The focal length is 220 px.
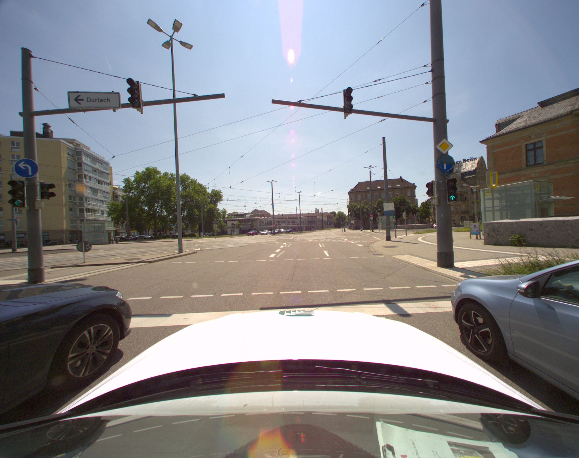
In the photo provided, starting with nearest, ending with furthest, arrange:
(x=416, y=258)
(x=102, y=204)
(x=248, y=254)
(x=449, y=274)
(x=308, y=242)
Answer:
(x=449, y=274) → (x=416, y=258) → (x=248, y=254) → (x=308, y=242) → (x=102, y=204)

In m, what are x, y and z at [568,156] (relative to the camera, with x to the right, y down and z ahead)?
(26.23, -6.68, 20.67)

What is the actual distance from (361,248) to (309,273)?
9.56 m

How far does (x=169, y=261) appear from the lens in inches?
442

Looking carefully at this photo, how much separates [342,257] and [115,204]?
65.1 meters

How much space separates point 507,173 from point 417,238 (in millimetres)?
14315

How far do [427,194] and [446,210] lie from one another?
88073mm

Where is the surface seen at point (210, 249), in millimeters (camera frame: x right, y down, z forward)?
(-6842, 1773, 17854)

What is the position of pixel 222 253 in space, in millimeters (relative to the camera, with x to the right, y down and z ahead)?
(-4741, 1725, 14437)

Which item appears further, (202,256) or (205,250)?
(205,250)

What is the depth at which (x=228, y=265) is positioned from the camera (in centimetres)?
946

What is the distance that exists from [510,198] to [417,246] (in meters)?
10.3

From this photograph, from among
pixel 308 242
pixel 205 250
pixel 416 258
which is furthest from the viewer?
pixel 308 242

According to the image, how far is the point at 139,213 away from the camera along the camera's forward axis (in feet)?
189

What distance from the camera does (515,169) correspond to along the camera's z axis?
2393cm

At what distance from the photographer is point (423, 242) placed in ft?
55.9

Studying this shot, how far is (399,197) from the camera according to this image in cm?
7541

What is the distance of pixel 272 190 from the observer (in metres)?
55.8

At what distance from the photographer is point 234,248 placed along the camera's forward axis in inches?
709

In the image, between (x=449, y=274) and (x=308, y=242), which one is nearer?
(x=449, y=274)

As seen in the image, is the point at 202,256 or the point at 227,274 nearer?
the point at 227,274

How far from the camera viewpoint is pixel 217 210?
76028mm

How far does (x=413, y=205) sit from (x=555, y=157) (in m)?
54.1
